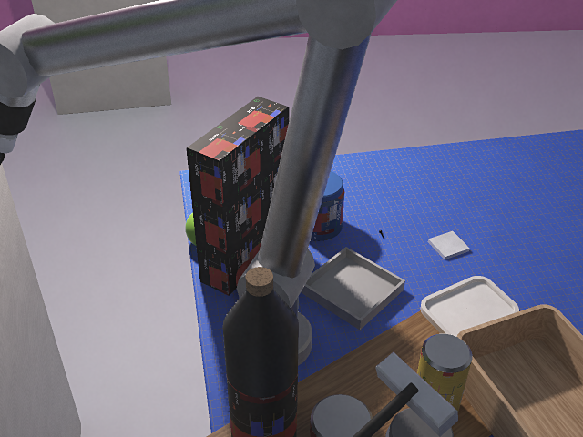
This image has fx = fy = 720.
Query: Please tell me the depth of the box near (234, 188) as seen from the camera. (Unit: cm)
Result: 107.9 cm.
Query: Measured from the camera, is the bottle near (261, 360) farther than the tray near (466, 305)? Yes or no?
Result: No.
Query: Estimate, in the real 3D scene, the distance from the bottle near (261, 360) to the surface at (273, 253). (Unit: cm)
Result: 18.2 cm.
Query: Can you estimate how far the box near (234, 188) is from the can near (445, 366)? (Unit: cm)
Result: 40.2 cm.
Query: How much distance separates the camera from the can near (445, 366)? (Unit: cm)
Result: 92.4 cm.
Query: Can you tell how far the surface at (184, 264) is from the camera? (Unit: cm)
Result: 242.1 cm.
